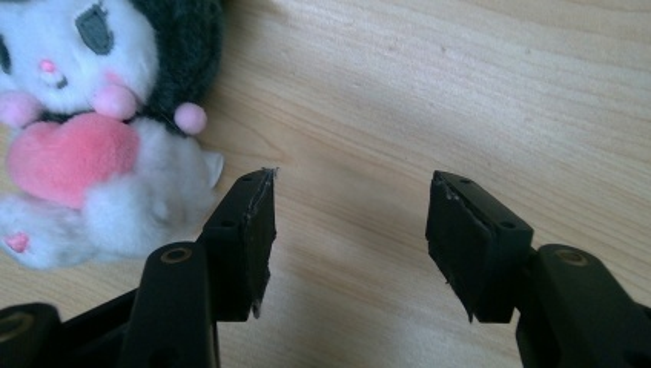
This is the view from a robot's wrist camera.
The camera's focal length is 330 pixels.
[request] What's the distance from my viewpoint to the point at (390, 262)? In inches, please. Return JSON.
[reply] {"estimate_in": 5.2}
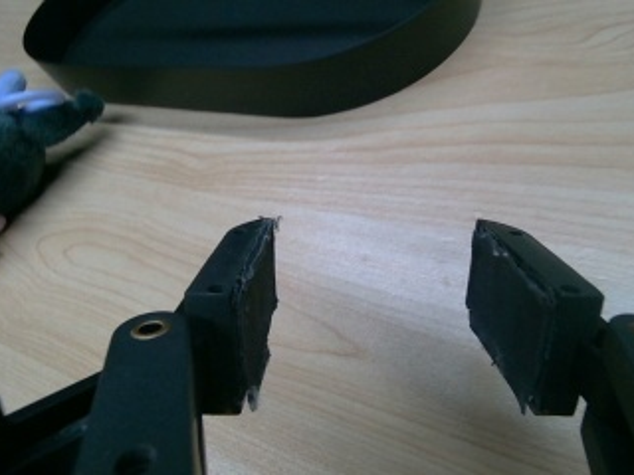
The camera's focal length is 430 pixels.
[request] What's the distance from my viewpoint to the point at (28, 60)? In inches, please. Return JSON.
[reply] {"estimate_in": 13.5}
